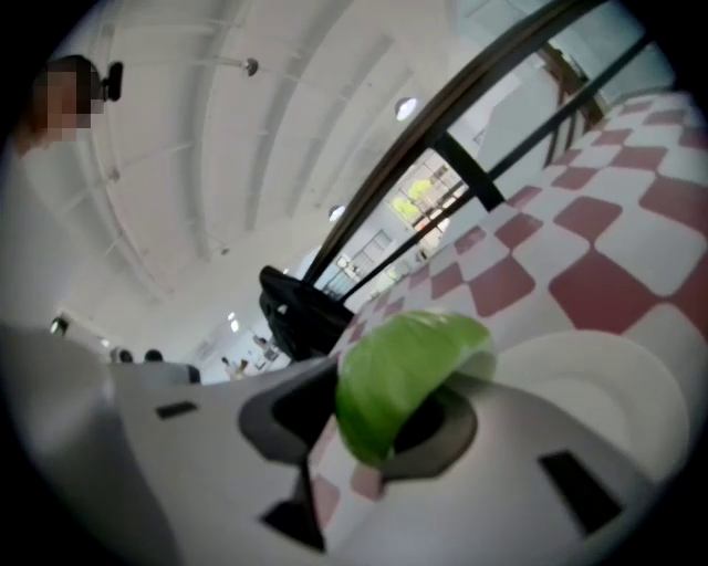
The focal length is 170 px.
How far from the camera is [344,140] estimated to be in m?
3.999

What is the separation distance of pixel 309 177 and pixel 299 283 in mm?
4810

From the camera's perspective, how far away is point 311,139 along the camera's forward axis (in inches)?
131.04

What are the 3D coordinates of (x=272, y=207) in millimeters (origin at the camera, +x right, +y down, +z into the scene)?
(-2425, -2041, 4266)

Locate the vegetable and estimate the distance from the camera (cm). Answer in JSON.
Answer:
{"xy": [402, 373], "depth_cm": 7.0}

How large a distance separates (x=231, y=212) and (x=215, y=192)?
0.825 metres

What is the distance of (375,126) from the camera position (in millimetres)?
3934

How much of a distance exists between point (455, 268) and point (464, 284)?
0.063 meters

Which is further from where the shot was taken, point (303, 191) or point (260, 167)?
point (303, 191)

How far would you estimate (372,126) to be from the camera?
152.70 inches

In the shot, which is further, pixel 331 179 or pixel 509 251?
pixel 331 179

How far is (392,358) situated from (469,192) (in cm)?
47.4

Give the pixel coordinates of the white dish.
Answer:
[593, 383]

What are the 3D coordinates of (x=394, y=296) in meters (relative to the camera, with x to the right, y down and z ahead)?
(0.096, 0.048, 0.423)

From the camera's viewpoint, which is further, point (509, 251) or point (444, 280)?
point (444, 280)

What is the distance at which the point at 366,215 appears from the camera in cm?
53.7

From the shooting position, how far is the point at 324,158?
13.444ft

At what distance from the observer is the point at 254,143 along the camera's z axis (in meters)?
2.355

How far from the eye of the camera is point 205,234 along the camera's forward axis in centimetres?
270.3
